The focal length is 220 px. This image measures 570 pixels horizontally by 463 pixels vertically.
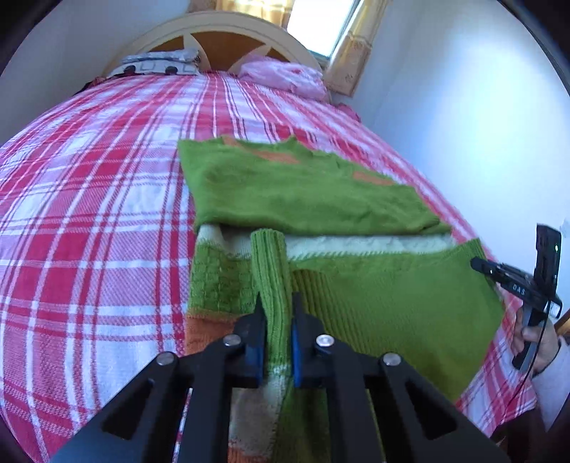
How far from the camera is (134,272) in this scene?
0.13 metres

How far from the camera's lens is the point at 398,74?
1.51 m

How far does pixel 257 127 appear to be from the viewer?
39.4 cm

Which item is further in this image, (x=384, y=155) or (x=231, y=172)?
(x=384, y=155)

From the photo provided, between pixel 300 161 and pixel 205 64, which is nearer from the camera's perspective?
pixel 300 161

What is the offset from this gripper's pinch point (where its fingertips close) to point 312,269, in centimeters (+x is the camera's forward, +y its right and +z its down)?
(3.9, 2.7, -1.6)

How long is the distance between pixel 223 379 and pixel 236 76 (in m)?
1.61

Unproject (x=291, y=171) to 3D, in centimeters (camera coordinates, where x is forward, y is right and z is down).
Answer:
(26.7, 1.7, -9.4)

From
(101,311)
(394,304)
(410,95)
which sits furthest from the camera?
(410,95)

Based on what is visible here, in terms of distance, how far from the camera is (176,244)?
0.16 m

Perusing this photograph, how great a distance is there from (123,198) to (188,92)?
0.60m

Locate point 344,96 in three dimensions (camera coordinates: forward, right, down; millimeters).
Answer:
(1619, 607, -1367)

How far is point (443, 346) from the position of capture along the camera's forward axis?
0.467ft

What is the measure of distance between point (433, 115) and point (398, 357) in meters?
2.15

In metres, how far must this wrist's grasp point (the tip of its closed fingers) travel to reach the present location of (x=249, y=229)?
0.07

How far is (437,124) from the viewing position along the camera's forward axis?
4.247 ft

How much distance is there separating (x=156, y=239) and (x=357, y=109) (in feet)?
7.44

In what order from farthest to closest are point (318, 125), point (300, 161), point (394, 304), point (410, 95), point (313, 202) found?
1. point (410, 95)
2. point (318, 125)
3. point (300, 161)
4. point (313, 202)
5. point (394, 304)

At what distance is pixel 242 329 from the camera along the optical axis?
86 millimetres

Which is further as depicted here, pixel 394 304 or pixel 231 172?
pixel 231 172

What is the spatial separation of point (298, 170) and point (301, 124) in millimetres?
339

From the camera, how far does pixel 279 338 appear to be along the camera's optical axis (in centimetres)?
8.7

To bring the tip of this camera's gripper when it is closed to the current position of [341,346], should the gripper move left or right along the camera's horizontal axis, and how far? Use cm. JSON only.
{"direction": "right", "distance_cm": 2.3}

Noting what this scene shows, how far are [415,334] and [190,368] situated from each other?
0.17m

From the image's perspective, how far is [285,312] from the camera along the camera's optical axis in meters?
0.10

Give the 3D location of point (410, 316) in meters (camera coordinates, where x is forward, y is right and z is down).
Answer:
(0.156, 0.112, 0.061)

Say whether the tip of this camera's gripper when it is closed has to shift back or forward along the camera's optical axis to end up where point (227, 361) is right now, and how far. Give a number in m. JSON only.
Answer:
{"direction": "back", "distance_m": 0.063}
